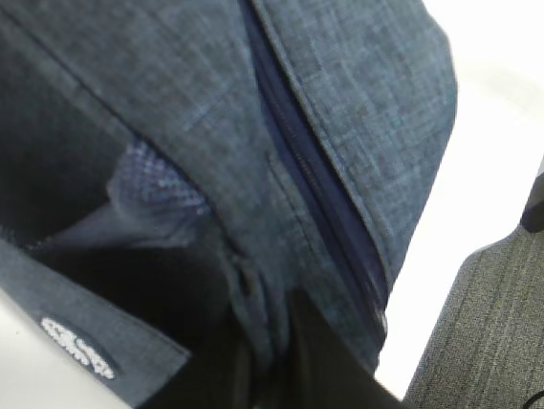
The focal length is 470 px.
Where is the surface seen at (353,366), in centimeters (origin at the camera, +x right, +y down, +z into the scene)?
(1.4, 2.8, 8.2)

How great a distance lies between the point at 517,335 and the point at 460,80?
980mm

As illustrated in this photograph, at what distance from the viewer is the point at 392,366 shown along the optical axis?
10.36 inches

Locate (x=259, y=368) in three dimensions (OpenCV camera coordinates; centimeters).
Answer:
(-0.2, 3.0, 8.7)

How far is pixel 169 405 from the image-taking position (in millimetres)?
69

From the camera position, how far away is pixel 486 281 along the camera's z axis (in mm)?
1213

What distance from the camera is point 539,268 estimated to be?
50.10 inches

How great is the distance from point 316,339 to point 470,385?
114.4cm

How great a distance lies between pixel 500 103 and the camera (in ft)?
1.29

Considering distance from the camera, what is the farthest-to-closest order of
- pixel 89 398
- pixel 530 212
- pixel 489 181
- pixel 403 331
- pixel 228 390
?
pixel 530 212 → pixel 489 181 → pixel 403 331 → pixel 89 398 → pixel 228 390

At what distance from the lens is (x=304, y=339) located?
91 millimetres

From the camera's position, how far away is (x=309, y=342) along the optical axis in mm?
91

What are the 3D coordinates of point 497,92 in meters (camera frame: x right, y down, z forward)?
(0.188, -0.094, 0.398)

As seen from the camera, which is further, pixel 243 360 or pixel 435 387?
pixel 435 387

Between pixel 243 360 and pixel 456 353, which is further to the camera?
pixel 456 353

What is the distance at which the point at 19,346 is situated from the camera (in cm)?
22.2

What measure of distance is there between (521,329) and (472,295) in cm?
13.8

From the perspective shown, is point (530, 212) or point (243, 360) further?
point (530, 212)

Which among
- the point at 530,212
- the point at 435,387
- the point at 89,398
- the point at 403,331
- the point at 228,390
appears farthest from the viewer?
the point at 530,212

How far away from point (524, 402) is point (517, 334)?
0.15 m

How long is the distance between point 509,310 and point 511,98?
3.107ft

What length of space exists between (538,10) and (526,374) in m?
0.93

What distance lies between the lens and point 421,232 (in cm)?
31.1
